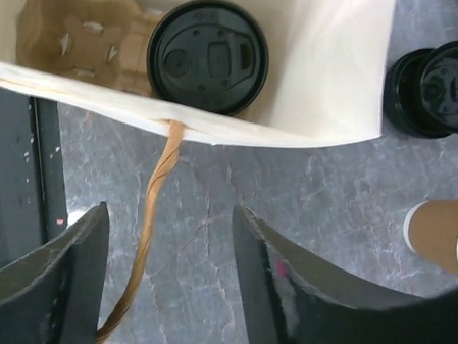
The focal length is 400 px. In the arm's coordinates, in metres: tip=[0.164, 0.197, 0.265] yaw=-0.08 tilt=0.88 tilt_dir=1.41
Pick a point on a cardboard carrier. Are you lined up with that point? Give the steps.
Cardboard carrier: pixel (82, 37)
Going straight down, the gripper lands at: (148, 184)
Offset right in the image ≈ -0.065 m
Offset up in the image ≈ 0.144 m
Image right, in the arm's axes = (cos(yaw), sin(yaw)) = (cos(-0.08), sin(-0.08)) = (0.997, -0.080)
Image up, in the arm's axes = (-sin(yaw), cos(yaw)) = (0.080, 0.997)
Move = offset right × image right + offset up × image up = -0.065 × (0.997, -0.080) + 0.144 × (0.080, 0.997) = (-0.053, 0.149) m
Target = tip + move = (0.164, 0.197) + (-0.053, 0.149) = (0.111, 0.346) m
Distance to move = √((-0.053)² + 0.149²) = 0.158 m
Lined up (within 0.02 m)? 0.158 ≥ 0.02, so no
